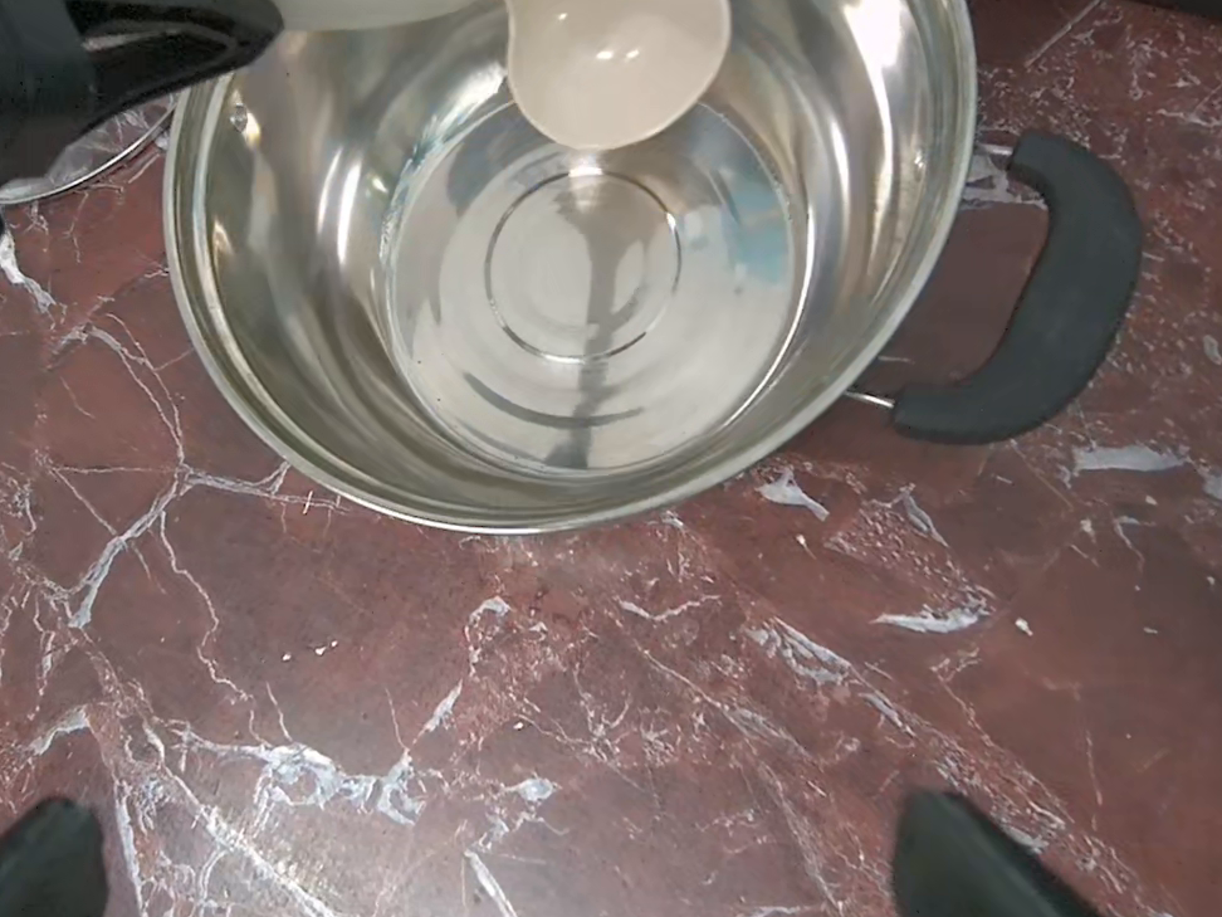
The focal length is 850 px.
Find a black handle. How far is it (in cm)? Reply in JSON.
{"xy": [1081, 283], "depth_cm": 20.6}
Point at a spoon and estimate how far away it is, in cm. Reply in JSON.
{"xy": [621, 22], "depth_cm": 33.1}
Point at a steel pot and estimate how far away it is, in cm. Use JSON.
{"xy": [512, 330], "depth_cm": 37.6}
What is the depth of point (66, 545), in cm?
40.4
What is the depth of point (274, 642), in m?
0.36
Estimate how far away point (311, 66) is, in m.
0.34
